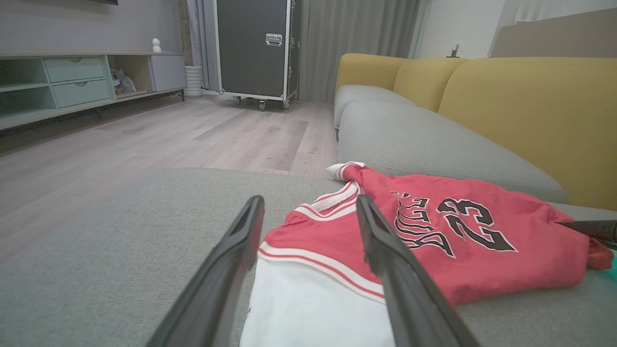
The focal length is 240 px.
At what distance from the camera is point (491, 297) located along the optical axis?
8.23 inches

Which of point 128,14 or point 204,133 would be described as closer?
point 204,133

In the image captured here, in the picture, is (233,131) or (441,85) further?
(233,131)

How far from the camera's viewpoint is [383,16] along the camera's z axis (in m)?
2.949

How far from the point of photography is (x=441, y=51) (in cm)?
218.0

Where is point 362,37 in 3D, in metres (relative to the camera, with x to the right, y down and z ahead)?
(0.700, -1.940, 3.072)

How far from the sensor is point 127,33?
2123 mm

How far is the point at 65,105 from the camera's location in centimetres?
138.4

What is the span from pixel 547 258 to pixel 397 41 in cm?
357.9

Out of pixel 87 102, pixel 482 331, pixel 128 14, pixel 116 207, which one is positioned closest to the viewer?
pixel 482 331

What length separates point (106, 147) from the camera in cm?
135.0

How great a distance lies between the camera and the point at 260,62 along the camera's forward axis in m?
2.305

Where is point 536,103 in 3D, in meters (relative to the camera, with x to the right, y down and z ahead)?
(0.782, -0.279, 0.777)

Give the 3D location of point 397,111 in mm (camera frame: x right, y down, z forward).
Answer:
(446, -370, 1187)

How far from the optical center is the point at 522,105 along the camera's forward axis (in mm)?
836

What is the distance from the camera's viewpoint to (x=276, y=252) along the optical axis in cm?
23.5

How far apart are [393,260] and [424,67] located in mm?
2088

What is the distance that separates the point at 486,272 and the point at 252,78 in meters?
2.560

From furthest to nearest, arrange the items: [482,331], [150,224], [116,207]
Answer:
[116,207] → [150,224] → [482,331]

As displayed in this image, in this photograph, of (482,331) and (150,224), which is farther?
(150,224)

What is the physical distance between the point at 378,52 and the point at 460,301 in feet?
11.724

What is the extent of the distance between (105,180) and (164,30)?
240.7cm

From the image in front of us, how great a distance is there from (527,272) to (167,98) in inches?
128.03
